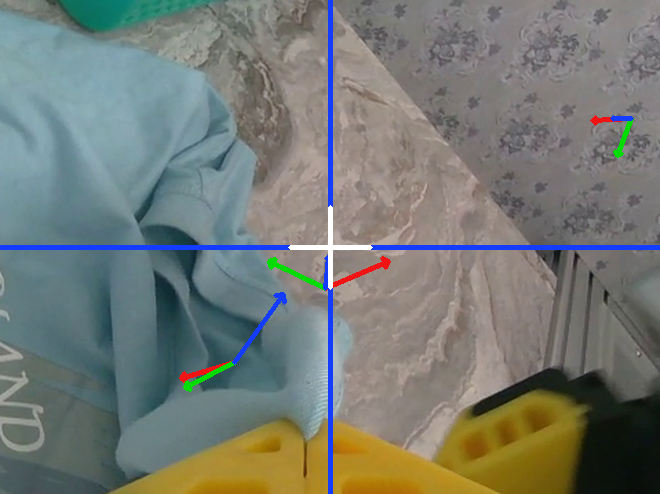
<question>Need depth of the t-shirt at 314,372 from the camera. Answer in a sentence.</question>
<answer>The distance between the lens and the t-shirt at 314,372 is 10 cm.</answer>
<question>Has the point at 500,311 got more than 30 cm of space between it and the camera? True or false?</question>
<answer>true</answer>
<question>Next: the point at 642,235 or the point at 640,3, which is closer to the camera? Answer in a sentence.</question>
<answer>Checking the point at 642,235 against the point at 640,3, the one with less depth is the point at 640,3.</answer>
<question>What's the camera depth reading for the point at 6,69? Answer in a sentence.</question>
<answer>From the viewpoint of this photo, the point at 6,69 is 21 cm away.</answer>
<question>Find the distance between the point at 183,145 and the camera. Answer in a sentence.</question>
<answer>Relative to the camera, the point at 183,145 sits at a depth of 27 cm.</answer>
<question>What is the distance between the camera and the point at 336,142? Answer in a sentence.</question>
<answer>The point at 336,142 appears at a camera distance of 40 cm.</answer>
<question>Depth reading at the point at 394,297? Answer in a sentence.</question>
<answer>The z-distance from the camera to the point at 394,297 is 38 cm.</answer>
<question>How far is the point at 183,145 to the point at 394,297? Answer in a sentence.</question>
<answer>The distance from the point at 183,145 to the point at 394,297 is 18 cm.</answer>
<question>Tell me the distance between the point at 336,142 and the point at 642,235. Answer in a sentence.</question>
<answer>The vector from the point at 336,142 to the point at 642,235 has a length of 36 cm.</answer>
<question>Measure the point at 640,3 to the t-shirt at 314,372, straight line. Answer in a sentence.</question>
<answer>The segment joining the point at 640,3 and the t-shirt at 314,372 has a length of 48 cm.</answer>
